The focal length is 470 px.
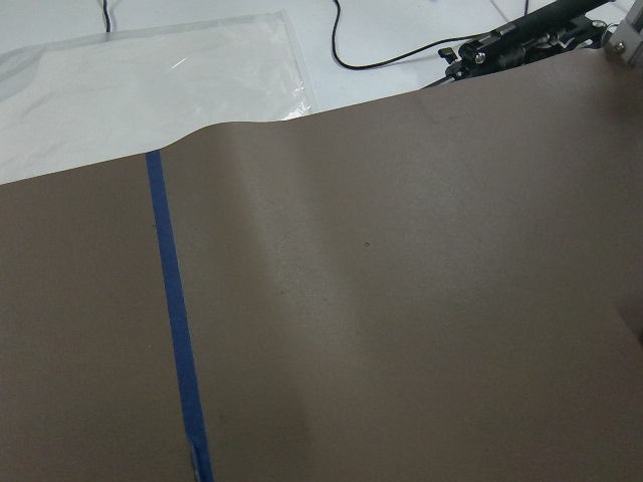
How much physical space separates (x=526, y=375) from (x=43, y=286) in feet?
0.94

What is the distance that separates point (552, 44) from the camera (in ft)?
1.58

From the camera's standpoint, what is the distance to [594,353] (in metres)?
0.26

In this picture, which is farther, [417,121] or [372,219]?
[417,121]

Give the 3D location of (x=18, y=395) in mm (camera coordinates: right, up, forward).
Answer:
(-165, -82, 253)

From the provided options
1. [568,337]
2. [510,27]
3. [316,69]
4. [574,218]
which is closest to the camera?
[568,337]

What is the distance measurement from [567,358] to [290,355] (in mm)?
152

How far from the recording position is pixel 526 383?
25.1cm

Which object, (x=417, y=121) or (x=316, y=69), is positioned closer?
(x=417, y=121)

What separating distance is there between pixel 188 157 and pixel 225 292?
110 mm

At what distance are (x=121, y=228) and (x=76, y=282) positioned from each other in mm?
43

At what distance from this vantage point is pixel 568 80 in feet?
1.19

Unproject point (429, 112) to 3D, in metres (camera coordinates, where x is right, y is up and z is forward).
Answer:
(0.080, 0.098, 0.348)

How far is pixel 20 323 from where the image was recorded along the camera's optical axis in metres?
0.27

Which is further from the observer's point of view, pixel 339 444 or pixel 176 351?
pixel 176 351

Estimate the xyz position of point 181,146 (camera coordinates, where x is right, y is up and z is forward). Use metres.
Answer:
(-0.101, 0.070, 0.334)

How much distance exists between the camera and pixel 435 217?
30.4 cm

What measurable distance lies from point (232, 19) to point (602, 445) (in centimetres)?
55.9

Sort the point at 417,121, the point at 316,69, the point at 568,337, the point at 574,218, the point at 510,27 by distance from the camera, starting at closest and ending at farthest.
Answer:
the point at 568,337 < the point at 574,218 < the point at 417,121 < the point at 510,27 < the point at 316,69

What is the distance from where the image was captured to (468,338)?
0.865ft

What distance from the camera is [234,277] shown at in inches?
11.19

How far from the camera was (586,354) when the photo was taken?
257 mm

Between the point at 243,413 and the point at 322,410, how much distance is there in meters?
0.04
